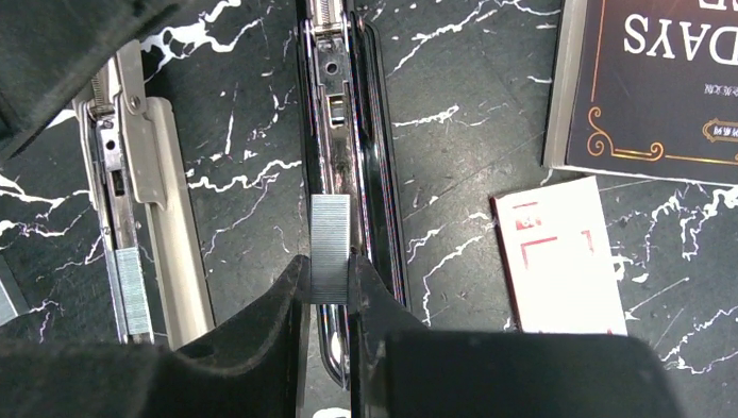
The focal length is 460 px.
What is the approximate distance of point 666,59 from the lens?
16.9 cm

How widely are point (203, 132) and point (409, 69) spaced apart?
3.77 inches

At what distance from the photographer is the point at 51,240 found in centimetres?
21.8

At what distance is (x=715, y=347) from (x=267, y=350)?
0.642 feet

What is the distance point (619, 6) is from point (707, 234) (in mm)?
96

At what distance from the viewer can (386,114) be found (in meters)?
0.193

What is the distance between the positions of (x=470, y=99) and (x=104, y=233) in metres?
0.160

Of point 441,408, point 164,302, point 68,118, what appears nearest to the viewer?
point 441,408

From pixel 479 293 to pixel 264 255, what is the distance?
9.5cm

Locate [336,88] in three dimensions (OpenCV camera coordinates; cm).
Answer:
(-1.2, -4.4, 17.1)

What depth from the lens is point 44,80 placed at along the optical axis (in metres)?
0.062

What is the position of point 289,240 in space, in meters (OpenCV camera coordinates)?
(-0.035, 0.014, 0.204)

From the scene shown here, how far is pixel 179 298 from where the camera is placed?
0.660 feet

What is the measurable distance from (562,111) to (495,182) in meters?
0.037

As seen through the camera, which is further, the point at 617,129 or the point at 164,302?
the point at 164,302

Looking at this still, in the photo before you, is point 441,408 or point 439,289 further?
point 439,289

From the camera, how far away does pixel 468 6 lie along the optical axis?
0.190 metres

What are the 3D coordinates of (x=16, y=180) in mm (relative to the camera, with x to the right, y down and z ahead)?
(-172, -14, 218)

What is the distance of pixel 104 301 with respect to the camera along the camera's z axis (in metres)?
0.217

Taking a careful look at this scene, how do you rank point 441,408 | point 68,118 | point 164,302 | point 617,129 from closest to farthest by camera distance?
point 441,408 → point 617,129 → point 164,302 → point 68,118

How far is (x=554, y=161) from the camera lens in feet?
0.577

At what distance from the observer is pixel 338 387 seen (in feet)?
0.673

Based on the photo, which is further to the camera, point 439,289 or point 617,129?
point 439,289
